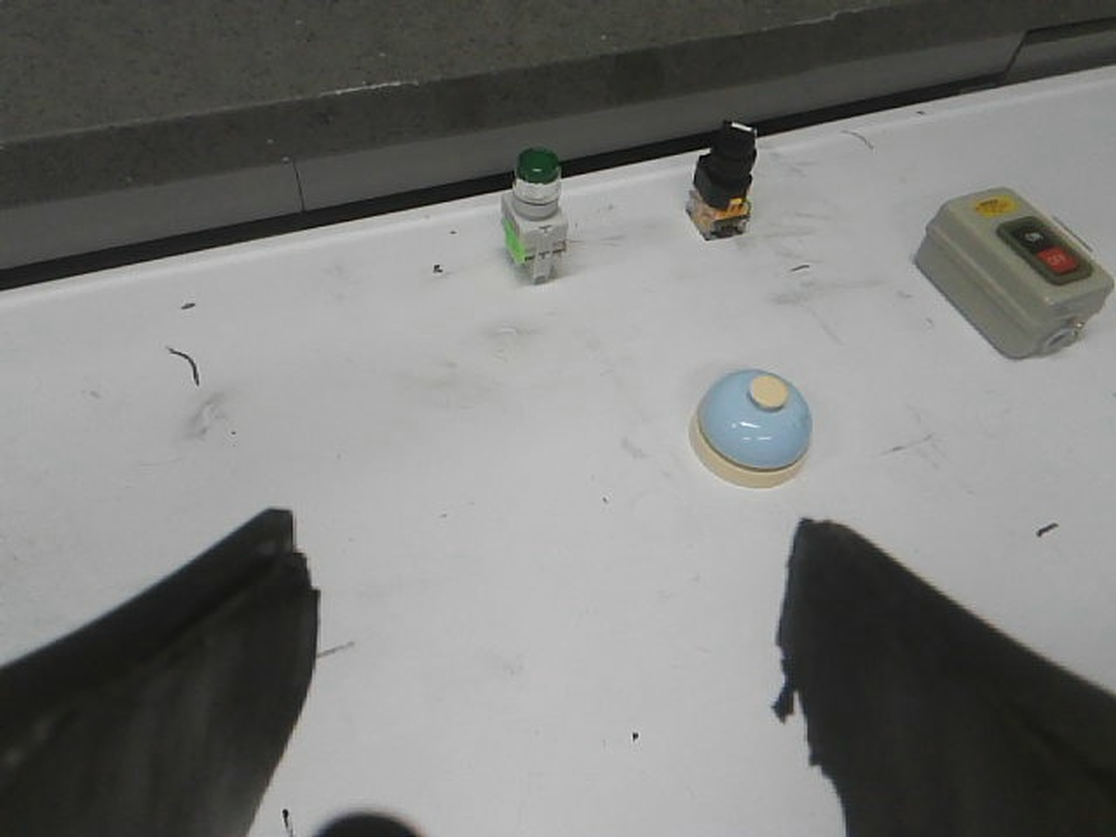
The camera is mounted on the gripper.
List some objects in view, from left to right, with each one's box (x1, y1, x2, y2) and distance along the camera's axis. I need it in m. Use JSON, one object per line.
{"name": "blue round button", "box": [696, 370, 813, 471], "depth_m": 0.433}
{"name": "gray switch box", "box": [915, 188, 1113, 357], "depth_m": 0.494}

